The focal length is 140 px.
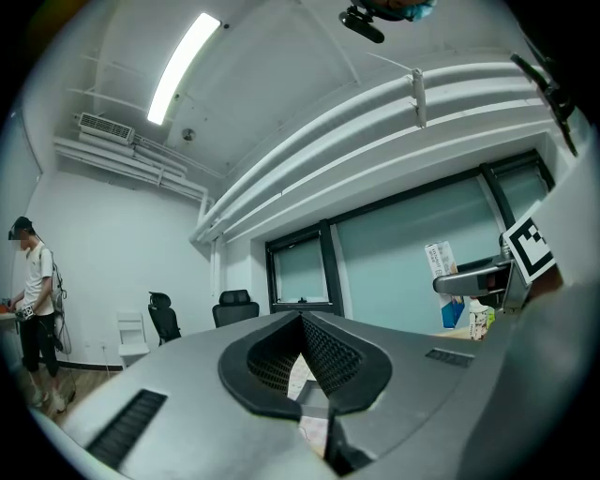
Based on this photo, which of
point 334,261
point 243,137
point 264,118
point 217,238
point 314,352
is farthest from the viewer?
point 217,238

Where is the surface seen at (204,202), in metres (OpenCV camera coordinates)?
(-1.596, -0.606, 2.047)

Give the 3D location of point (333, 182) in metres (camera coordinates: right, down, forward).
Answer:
(0.290, -0.517, 1.209)

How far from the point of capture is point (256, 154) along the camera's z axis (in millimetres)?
2012

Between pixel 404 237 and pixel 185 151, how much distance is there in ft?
10.486

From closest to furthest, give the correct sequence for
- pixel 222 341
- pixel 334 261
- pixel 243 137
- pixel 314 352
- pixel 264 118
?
1. pixel 222 341
2. pixel 314 352
3. pixel 334 261
4. pixel 264 118
5. pixel 243 137

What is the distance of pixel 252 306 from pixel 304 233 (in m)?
1.051

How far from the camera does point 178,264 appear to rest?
6.140 feet

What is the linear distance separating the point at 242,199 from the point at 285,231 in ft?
2.090

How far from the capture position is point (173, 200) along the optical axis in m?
2.002

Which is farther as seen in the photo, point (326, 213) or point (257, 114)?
point (257, 114)

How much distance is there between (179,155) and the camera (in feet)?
5.543

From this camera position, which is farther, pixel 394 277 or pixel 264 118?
pixel 264 118

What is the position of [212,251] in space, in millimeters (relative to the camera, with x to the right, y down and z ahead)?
(-1489, 207, 2143)

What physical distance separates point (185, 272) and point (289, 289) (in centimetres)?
177.2

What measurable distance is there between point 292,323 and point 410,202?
1.398 m

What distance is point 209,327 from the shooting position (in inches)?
76.24

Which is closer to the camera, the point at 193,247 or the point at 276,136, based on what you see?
the point at 276,136

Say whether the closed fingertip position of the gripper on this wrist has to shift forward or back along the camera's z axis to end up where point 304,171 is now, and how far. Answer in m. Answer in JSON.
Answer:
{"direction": "forward", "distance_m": 0.950}

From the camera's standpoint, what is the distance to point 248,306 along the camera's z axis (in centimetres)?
151.1

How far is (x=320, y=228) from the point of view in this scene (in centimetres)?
154.3

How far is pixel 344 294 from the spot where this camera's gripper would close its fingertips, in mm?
1403

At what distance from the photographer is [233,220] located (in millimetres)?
1687

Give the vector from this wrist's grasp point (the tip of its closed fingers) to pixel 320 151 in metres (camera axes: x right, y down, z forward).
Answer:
(0.127, -0.680, 0.797)

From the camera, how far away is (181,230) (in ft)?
6.704

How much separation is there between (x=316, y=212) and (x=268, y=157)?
652 mm

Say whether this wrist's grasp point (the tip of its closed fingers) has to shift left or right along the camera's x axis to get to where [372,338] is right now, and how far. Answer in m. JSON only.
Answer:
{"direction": "right", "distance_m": 0.030}
